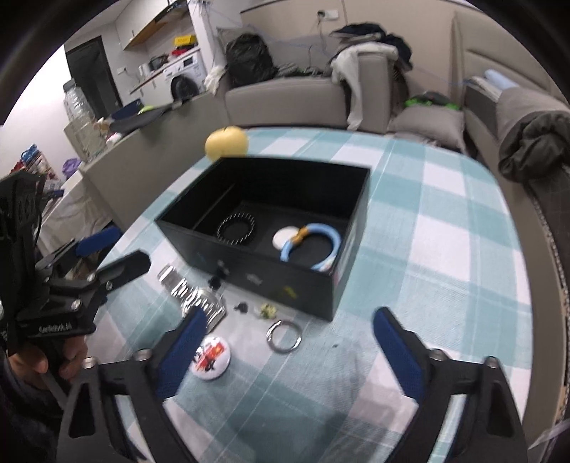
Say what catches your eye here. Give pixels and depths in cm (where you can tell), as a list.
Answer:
- silver watch (196,299): 18.3 cm
- open black box (271,281): 15.5 cm
- round badge (210,358): 15.6 cm
- black bead bracelet (236,228)
- white disc (283,238): 23.0 cm
- silver ring (283,336)

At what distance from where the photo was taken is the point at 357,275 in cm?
19.4

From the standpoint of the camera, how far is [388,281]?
0.604ft

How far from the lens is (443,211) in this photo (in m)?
0.226

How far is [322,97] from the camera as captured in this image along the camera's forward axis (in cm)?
106.2

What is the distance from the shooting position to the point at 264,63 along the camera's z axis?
3.808ft

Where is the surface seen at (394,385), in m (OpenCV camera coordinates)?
(0.076, 0.103, 0.126)

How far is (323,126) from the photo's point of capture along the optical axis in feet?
4.061

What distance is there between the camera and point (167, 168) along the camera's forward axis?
1.337 ft

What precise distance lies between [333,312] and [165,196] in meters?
0.361

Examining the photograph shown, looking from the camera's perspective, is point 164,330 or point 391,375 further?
point 164,330

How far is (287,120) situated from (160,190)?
1200 mm

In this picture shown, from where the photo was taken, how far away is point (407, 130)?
1036 mm

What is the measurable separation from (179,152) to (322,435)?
0.536m

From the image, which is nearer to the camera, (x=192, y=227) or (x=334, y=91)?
(x=192, y=227)

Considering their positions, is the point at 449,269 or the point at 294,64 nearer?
the point at 449,269

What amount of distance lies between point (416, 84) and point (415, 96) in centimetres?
21.7

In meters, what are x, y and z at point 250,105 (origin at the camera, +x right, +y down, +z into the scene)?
(-0.296, -1.016, 1.322)
